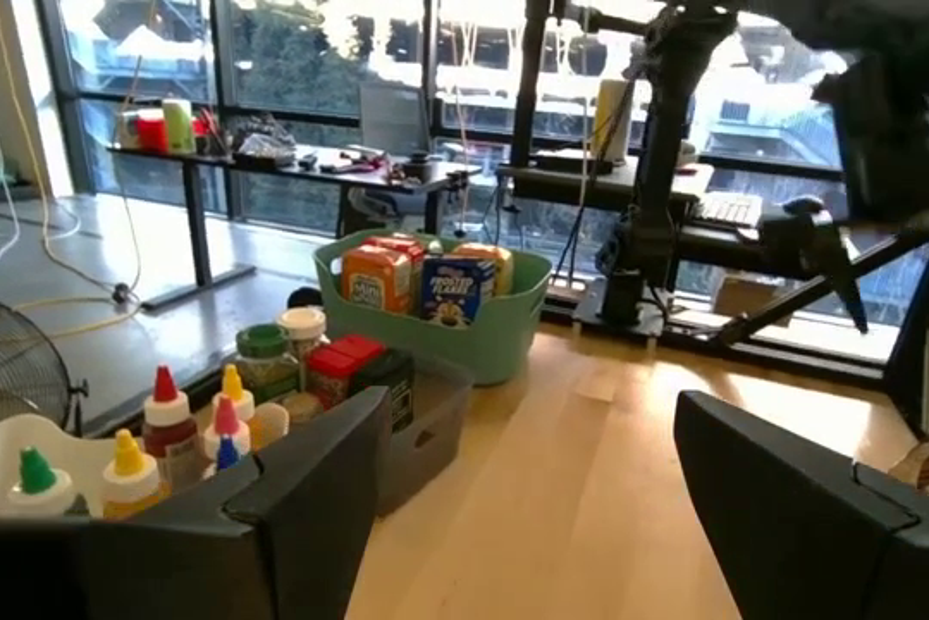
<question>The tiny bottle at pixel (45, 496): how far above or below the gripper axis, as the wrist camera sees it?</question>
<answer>Roughly 13.7 centimetres down.</answer>
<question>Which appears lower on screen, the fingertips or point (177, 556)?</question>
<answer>In the frame, point (177, 556) appears lower than the fingertips.</answer>
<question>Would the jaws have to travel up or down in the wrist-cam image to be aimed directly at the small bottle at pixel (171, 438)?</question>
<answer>I'd say down.</answer>
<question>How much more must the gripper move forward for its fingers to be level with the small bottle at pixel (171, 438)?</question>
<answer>Roughly 23.6 centimetres ahead of the tips.</answer>
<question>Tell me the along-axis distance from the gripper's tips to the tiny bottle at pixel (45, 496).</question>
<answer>14.7 centimetres ahead.</answer>
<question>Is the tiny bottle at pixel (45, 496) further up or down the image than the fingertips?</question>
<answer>In the image, the tiny bottle at pixel (45, 496) appears further down.</answer>
